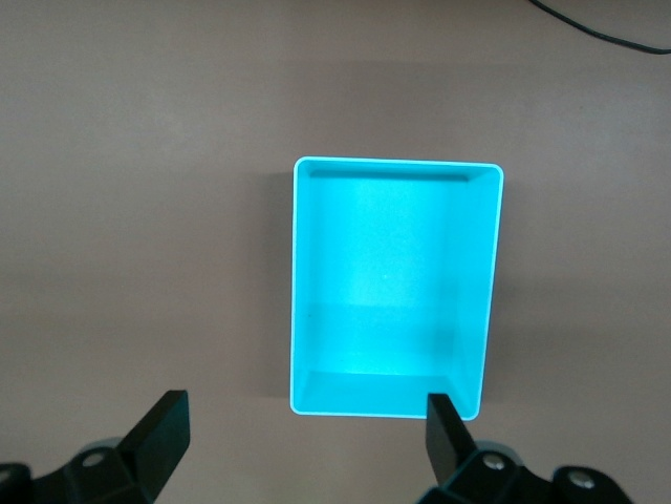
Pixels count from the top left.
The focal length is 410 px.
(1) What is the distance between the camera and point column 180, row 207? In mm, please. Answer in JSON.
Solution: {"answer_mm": 568}
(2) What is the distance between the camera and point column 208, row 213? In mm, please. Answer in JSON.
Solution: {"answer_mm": 569}
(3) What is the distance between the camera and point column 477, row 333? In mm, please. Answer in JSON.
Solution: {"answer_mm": 502}
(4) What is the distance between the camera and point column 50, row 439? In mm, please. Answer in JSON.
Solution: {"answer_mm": 632}
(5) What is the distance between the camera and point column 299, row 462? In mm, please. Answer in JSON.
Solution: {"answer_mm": 631}
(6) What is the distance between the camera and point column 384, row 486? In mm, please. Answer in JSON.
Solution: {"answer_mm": 635}
